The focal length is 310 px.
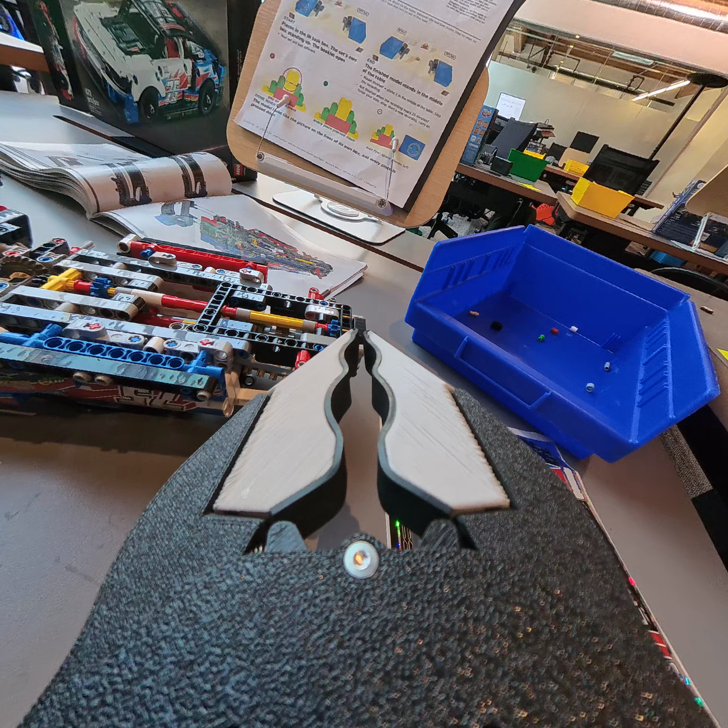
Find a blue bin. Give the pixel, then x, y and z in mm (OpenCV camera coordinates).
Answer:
(669, 354), at (279, -8, 278)

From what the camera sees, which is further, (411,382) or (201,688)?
(411,382)

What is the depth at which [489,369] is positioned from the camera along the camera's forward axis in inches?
10.37

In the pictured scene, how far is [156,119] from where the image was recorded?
1.867 ft

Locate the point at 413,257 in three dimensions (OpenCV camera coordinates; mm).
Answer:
(83, -179, 514)

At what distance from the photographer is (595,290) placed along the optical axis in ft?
1.372

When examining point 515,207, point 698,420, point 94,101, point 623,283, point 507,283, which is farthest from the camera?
point 515,207

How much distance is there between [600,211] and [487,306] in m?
1.575

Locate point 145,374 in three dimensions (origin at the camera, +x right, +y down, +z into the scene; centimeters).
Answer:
(-9.4, 0.4, 13.2)

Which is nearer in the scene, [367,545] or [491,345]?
[367,545]

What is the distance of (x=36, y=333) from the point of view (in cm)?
13.5

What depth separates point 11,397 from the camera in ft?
0.500

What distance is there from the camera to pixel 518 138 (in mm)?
2198

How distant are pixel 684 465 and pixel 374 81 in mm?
583

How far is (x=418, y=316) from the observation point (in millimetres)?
291

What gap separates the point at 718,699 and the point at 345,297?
383mm

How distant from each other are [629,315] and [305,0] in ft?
2.011

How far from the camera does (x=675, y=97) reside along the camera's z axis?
468.4cm

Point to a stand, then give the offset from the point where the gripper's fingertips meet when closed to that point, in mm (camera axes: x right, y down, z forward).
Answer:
[354, 79], offset (-12, -382, 272)
